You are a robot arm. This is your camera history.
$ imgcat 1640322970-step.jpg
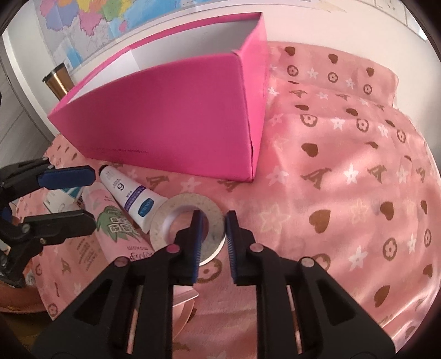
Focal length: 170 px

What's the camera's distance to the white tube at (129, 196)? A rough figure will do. 14 centimeters
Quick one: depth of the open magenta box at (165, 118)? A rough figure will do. 10 centimeters
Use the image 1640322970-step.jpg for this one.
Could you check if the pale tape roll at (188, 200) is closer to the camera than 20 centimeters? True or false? true
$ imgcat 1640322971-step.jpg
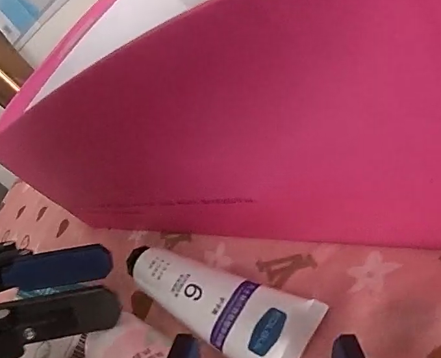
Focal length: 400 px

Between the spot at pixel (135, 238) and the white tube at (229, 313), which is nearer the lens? the white tube at (229, 313)
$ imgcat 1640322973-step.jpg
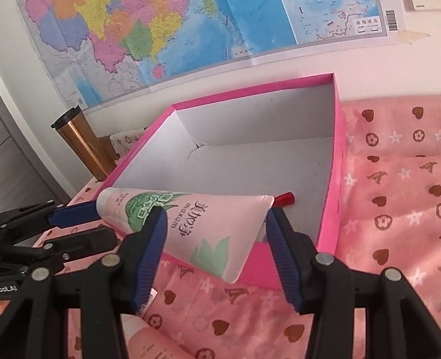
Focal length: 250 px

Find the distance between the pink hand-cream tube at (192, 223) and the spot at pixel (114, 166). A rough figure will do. 55 centimeters
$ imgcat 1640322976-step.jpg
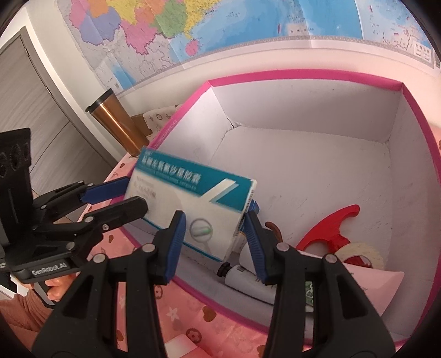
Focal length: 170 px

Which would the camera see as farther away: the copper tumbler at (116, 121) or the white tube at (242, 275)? the copper tumbler
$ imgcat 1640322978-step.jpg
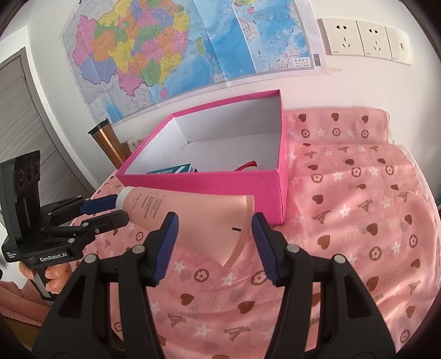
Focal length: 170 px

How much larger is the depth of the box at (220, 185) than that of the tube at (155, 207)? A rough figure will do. 4 centimeters
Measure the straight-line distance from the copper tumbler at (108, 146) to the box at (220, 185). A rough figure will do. 50 centimeters
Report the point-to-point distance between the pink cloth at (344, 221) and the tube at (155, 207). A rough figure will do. 24 centimeters
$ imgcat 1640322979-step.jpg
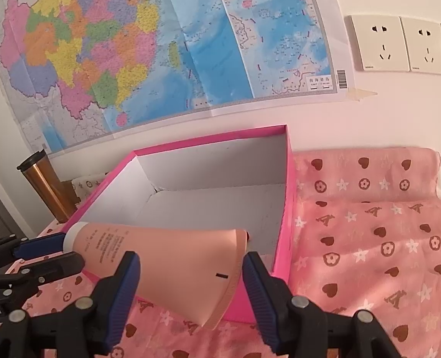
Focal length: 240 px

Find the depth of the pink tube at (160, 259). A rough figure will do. 13 centimeters
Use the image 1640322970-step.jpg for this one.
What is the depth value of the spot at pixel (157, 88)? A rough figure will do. 8 centimeters
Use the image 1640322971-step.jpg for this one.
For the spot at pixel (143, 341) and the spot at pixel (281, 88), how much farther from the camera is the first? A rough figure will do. 5 centimeters
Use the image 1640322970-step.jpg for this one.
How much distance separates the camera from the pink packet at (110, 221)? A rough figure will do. 11 centimeters
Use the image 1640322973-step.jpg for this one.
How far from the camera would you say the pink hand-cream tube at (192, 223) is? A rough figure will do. 13 centimeters
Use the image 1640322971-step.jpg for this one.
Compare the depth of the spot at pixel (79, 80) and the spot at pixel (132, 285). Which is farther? the spot at pixel (132, 285)
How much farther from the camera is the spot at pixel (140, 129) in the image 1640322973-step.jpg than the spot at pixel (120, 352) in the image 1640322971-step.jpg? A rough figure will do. 43 centimeters
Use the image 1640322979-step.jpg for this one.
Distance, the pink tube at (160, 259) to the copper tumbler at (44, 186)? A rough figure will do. 52 centimeters
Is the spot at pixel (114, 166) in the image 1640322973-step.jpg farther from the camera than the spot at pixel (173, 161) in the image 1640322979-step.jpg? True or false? true
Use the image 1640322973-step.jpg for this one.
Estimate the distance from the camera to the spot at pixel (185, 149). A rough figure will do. 47 centimeters
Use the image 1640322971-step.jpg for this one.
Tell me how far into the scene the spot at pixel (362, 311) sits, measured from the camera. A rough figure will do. 12 centimeters
